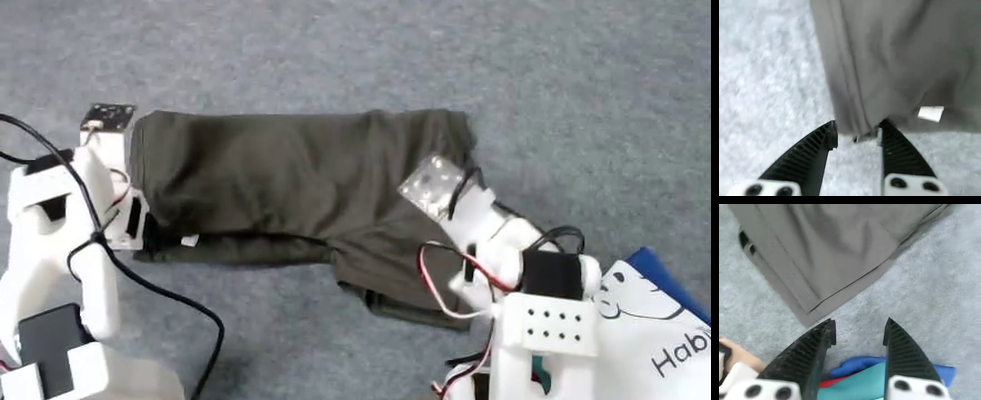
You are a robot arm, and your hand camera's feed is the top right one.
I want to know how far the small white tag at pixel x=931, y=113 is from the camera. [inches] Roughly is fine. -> Around 5 in
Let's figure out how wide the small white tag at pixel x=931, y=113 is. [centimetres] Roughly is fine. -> Around 1 cm
